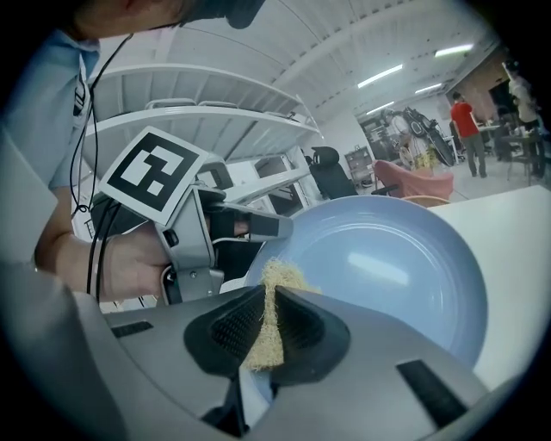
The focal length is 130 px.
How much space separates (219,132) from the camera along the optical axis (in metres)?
0.665

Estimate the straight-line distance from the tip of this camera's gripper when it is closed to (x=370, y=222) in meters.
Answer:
0.159

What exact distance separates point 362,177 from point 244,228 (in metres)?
5.035

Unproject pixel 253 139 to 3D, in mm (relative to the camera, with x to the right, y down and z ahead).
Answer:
(-149, -670, 927)

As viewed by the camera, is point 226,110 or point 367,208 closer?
point 367,208

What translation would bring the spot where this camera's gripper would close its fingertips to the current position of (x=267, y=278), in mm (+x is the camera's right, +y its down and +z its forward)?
(2, 0, 12)

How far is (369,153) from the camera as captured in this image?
11.106 ft

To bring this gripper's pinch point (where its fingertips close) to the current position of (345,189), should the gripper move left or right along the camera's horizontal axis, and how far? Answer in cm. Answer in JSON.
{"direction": "right", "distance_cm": 56.7}

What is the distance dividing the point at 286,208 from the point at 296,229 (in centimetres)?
407.1

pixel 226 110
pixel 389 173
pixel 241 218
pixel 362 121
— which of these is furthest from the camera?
pixel 362 121

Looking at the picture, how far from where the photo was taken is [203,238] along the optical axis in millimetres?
83

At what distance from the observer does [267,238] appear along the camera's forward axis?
0.134 meters

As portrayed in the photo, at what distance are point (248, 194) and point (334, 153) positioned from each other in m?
0.843

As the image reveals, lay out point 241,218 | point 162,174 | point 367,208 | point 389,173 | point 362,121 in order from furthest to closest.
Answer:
point 362,121 > point 389,173 > point 367,208 > point 241,218 > point 162,174

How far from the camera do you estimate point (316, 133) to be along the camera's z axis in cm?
126.8

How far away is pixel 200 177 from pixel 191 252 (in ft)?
1.739

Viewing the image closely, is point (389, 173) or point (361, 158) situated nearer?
point (389, 173)

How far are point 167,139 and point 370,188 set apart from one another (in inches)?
174.60

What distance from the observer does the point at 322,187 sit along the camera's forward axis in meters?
0.778

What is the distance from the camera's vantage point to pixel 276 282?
116 millimetres

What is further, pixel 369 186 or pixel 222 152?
pixel 369 186

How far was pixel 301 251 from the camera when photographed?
179mm

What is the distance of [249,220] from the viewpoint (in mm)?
120

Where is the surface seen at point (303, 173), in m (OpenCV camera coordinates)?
(0.209, -0.333, 0.829)

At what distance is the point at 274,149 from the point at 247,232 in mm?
1516

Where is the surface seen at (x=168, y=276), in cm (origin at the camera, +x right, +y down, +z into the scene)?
(-9.2, 4.8, 9.3)

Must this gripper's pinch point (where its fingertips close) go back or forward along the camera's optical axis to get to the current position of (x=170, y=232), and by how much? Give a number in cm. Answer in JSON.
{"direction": "back", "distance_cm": 3.5}
